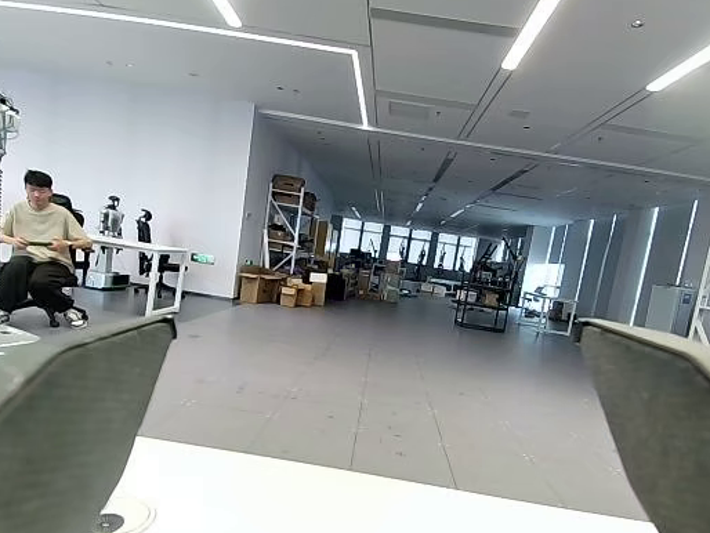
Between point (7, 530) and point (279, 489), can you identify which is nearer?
point (7, 530)

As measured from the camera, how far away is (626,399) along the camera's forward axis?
8.0cm

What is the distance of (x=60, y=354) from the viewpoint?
0.217 ft

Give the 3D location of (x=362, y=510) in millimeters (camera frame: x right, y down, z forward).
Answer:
(7, 240, 395)

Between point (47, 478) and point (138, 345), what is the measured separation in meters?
0.03

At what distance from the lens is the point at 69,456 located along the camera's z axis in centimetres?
6.8

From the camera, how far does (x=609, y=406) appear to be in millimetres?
86

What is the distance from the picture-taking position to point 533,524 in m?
0.40

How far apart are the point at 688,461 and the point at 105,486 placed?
10.3 cm

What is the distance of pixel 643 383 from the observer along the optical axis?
75mm

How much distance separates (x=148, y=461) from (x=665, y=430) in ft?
1.60

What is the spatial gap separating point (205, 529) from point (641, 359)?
38.4 centimetres

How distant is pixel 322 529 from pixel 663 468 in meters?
0.36

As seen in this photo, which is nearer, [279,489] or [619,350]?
[619,350]

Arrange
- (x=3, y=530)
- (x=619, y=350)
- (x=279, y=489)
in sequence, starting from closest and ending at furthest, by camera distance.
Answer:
(x=3, y=530), (x=619, y=350), (x=279, y=489)

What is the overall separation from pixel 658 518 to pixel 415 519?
0.38 metres

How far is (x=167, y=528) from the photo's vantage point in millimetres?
342

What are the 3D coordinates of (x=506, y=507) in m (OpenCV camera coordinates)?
(0.164, 0.261, 0.427)

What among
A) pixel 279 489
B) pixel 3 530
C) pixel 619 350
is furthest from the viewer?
pixel 279 489

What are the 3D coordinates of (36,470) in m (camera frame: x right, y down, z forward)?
(-0.046, 0.030, 0.061)

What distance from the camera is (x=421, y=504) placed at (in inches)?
16.33

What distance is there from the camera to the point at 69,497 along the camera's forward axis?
68mm
